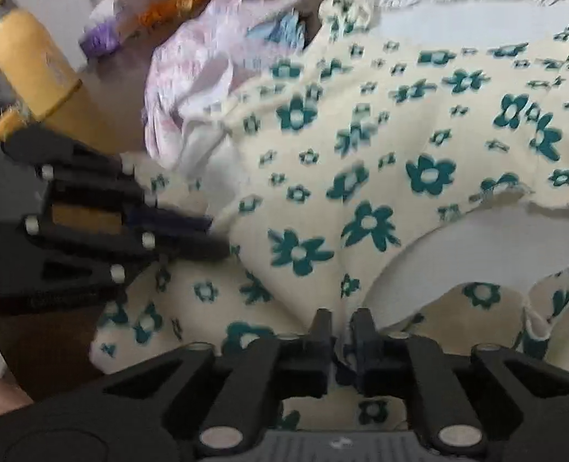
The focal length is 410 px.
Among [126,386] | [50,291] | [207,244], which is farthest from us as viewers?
[207,244]

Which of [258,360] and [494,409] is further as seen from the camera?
[258,360]

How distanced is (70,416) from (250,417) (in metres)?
0.03

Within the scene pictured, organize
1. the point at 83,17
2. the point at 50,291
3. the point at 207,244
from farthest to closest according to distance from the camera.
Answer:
the point at 83,17, the point at 207,244, the point at 50,291

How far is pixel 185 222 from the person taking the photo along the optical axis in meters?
0.23

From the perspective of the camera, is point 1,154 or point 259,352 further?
point 1,154

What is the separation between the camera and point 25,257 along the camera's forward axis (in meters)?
0.17

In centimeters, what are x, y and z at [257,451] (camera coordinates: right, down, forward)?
(-0.5, 3.3, 5.5)

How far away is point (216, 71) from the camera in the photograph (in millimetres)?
360

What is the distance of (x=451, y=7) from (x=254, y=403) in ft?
1.47

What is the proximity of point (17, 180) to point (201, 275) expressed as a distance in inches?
4.61

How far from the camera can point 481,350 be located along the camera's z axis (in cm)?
8.3

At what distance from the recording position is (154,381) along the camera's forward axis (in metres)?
0.08

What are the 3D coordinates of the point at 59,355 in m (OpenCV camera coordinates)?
(-0.195, 0.105, 0.300)

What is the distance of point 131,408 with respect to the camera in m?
0.06

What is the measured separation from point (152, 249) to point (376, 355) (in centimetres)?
14.6

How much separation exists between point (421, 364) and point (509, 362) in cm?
2.0

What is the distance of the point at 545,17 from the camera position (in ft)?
0.99

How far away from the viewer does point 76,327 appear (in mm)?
312

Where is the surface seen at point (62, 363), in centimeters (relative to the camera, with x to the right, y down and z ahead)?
(-18.7, 10.9, 29.2)

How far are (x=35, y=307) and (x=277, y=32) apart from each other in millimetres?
387

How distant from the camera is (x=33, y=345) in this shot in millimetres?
324

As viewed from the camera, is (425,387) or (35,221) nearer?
(425,387)
